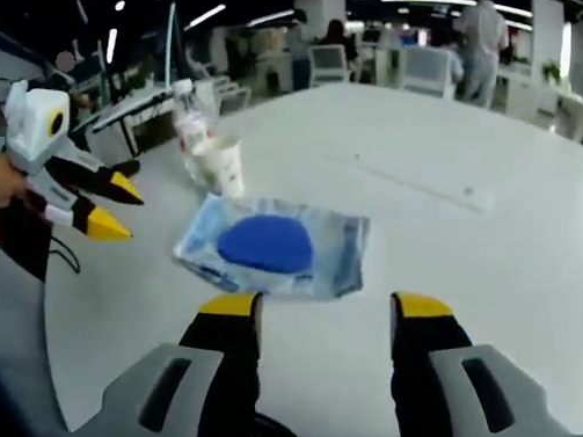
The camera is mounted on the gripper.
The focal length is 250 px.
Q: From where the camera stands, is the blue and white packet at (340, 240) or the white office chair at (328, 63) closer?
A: the blue and white packet
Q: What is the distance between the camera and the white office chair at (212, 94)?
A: around 1.826 meters
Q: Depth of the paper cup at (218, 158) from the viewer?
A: around 0.298 meters
